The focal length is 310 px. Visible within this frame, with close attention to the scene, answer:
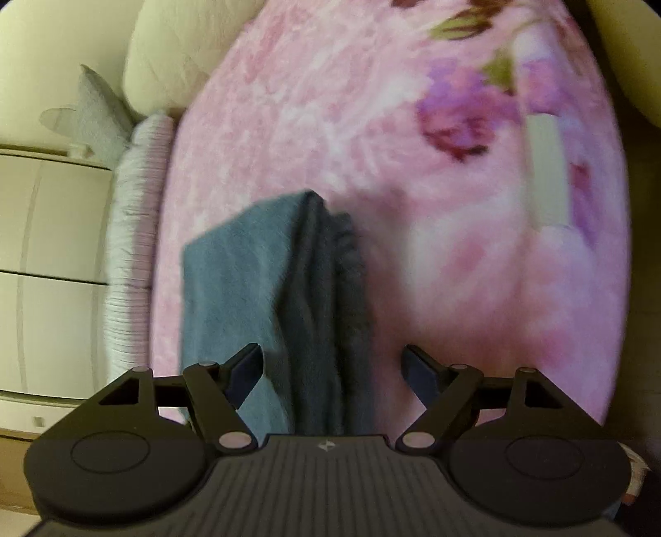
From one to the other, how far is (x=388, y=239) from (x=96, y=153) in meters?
1.28

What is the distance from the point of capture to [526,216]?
0.335ft

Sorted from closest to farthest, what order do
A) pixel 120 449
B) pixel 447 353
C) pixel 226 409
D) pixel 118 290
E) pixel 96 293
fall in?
1. pixel 120 449
2. pixel 226 409
3. pixel 447 353
4. pixel 118 290
5. pixel 96 293

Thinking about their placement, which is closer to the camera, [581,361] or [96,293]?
[581,361]

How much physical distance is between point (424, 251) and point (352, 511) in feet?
0.38

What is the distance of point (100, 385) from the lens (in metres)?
1.66

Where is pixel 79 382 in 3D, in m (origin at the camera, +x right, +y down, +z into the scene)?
(-1.773, 0.728, 1.555)

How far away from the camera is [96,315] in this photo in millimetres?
1672

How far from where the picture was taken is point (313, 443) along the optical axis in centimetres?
5.7

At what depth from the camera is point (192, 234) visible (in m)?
0.50

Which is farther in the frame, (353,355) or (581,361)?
(353,355)

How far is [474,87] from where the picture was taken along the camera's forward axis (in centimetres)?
11.5

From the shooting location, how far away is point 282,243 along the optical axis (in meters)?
0.13

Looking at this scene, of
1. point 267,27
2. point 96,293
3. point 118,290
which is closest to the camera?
point 267,27

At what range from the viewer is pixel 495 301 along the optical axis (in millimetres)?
110

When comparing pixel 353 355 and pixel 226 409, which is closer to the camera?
pixel 226 409

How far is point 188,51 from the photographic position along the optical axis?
52.0cm

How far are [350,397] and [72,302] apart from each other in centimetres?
225.2

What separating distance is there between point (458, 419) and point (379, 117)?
0.16 m

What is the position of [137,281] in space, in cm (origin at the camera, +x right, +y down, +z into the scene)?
(-55.6, 0.3, 77.2)

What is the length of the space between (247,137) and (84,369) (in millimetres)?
2195

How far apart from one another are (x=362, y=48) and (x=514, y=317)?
0.20 meters

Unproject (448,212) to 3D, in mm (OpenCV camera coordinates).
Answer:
(53, -30, 128)
